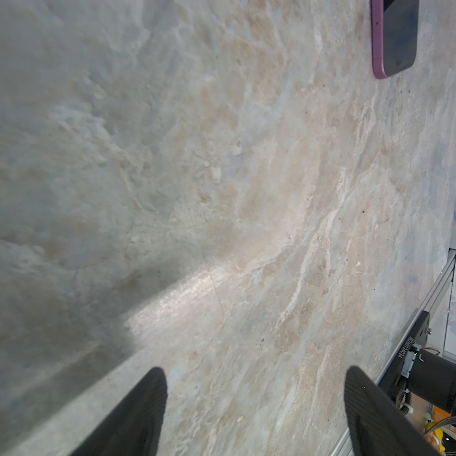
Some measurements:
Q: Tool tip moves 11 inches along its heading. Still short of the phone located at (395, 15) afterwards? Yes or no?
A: no
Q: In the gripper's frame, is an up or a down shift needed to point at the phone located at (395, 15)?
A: up
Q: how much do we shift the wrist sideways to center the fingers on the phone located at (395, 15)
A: right 4.3 inches
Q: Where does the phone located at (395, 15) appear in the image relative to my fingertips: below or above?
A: above
